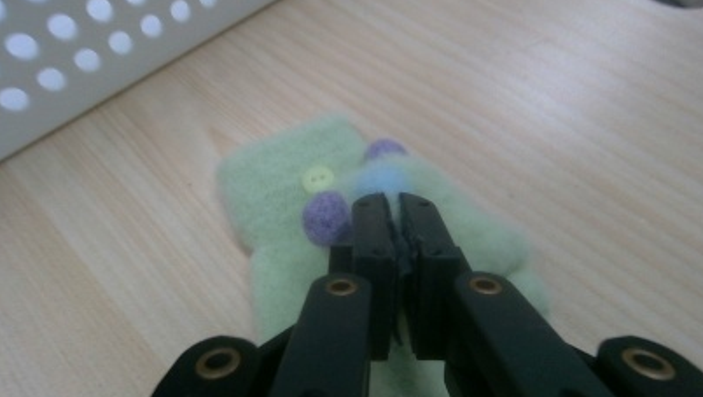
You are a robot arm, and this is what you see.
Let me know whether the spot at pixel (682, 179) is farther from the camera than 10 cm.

Yep.

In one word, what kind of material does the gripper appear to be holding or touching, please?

Fabric

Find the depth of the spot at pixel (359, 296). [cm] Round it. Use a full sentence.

The range from the camera to the spot at pixel (359, 296) is 7 cm.

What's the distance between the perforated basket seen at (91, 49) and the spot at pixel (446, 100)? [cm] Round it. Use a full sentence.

The vector from the perforated basket seen at (91, 49) to the spot at pixel (446, 100) has a length of 15 cm.

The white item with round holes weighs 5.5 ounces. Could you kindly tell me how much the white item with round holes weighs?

The white item with round holes weighs 5.5 ounces.

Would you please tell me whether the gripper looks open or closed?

The gripper looks closed or nearly closed, with its fingertips close together.

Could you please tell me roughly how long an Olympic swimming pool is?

An Olympic swimming pool is 50 metres long.

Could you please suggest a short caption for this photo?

A black robot gripper reaches over a soft green item with purple pom-poms on a wooden surface.

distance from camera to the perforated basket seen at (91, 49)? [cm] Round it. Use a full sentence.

The perforated basket seen at (91, 49) appears at a camera distance of 15 cm.

